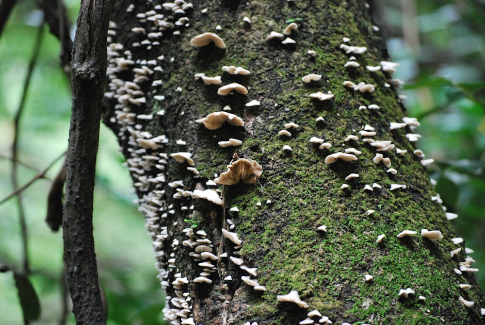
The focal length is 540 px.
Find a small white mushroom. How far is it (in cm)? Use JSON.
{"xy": [207, 40], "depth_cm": 50.6}
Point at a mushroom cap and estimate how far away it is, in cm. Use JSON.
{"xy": [240, 172], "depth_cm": 45.6}
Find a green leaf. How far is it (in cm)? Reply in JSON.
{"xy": [27, 297], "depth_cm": 54.6}
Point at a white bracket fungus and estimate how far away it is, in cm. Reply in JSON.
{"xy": [220, 120], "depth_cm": 47.7}
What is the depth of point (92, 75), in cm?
41.6
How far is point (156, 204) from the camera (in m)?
0.521
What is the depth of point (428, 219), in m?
0.464
